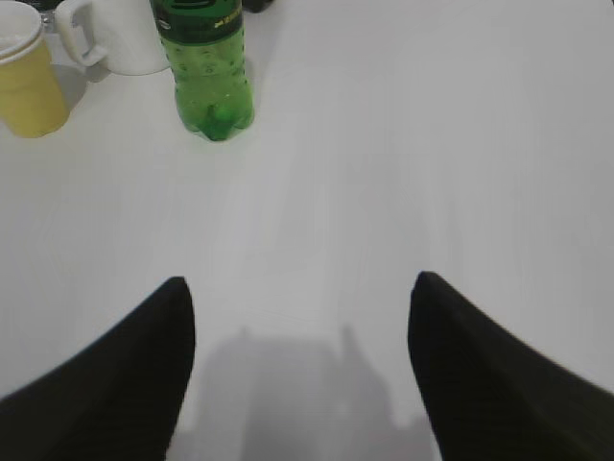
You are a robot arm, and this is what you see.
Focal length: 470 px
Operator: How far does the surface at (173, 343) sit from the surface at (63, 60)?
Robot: 392 millimetres
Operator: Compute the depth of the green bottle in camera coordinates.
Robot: 300 millimetres
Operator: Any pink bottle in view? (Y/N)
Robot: N
